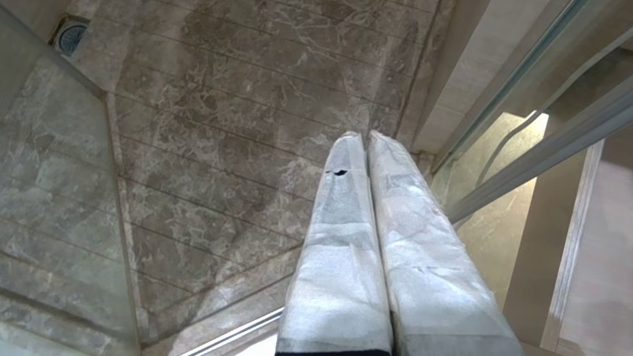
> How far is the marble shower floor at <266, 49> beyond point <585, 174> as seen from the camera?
approx. 45.5 cm
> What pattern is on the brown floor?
The brown floor has pale, marble-like veins and straight parallel grooves.
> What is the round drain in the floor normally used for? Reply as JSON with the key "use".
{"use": "letting water drain away"}
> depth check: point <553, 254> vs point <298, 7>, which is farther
point <298, 7>
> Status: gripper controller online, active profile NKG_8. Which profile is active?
The active profile is NKG_8.
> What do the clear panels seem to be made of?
Clear glass
